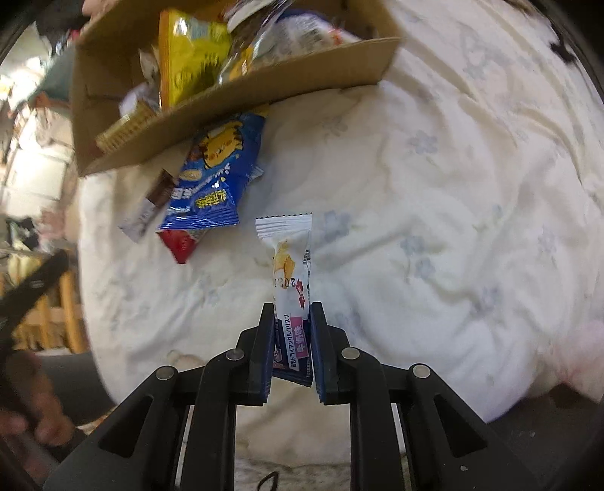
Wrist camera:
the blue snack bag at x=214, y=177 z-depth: 14 cm
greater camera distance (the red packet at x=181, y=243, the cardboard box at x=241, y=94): The red packet
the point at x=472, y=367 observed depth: 11 cm
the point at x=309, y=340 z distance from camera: 10 cm
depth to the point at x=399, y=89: 14 cm
